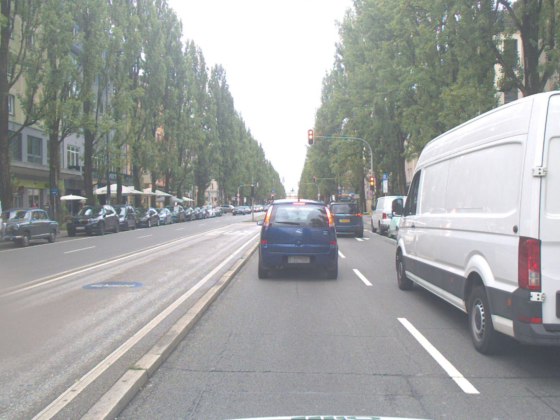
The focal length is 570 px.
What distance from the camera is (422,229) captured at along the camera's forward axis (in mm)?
8682

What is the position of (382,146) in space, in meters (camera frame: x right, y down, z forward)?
(9.23, -5.42, 50.53)

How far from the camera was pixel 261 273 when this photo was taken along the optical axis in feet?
38.7

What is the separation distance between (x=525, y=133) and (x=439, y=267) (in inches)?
115

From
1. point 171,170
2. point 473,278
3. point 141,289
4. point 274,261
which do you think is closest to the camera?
point 473,278

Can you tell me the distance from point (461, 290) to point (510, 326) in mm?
1464

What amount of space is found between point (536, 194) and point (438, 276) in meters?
3.12

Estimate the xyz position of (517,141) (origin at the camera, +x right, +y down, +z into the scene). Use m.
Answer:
(2.25, -0.62, 5.26)

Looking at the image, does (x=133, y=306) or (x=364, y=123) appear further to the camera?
(x=364, y=123)

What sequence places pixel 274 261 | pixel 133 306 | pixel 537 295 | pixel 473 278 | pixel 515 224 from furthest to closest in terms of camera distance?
pixel 274 261
pixel 133 306
pixel 473 278
pixel 515 224
pixel 537 295

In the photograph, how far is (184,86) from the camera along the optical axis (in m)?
74.5

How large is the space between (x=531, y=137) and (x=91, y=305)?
5.99 m

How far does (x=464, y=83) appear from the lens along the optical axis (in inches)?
938

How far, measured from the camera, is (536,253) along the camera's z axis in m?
4.73

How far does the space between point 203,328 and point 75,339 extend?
156cm

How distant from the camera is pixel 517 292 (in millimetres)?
5044

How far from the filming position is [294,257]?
11.3 metres

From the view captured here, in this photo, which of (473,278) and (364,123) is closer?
(473,278)

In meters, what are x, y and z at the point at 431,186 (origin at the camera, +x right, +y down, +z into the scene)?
(2.26, -0.33, 8.34)

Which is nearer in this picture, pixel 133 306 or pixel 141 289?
pixel 133 306

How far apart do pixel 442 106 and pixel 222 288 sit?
2167 cm

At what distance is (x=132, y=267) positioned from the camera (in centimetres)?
1288

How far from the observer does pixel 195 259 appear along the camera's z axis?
1446cm
